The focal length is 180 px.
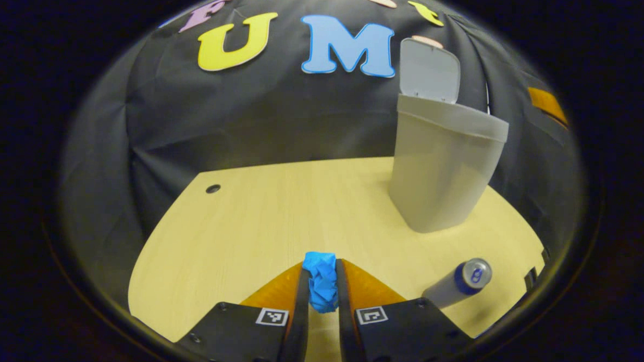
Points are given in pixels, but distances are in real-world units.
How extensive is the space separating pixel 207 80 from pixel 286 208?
0.606 meters

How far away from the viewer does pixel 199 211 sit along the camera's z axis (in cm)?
44.1

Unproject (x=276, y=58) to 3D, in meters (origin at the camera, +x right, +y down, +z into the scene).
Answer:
(-0.151, -0.477, 0.438)

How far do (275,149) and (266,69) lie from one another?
13.96 inches

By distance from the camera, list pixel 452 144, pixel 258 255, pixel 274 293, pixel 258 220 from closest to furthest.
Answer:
1. pixel 274 293
2. pixel 452 144
3. pixel 258 255
4. pixel 258 220

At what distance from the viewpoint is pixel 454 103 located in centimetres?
34.2

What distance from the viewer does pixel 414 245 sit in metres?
0.331

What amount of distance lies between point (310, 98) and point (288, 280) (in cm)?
61.3

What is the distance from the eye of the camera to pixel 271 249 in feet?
1.101

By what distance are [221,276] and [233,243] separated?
0.331 ft

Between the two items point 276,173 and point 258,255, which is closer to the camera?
point 258,255

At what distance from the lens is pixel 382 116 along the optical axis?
626mm

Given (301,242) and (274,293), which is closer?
(274,293)

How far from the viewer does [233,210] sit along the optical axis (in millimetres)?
450

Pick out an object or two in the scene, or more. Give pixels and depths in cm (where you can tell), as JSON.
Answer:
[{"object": "light wooden desktop", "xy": [255, 221], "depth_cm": 41.3}, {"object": "crumpled blue paper ball", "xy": [320, 281], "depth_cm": 10.2}, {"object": "grey garbage bin", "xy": [443, 167], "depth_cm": 26.2}, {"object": "pop can", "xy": [459, 284]}]

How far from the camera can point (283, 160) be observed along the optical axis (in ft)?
2.287

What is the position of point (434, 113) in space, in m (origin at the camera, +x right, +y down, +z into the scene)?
(0.202, -0.138, 0.243)

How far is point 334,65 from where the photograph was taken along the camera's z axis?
0.482m
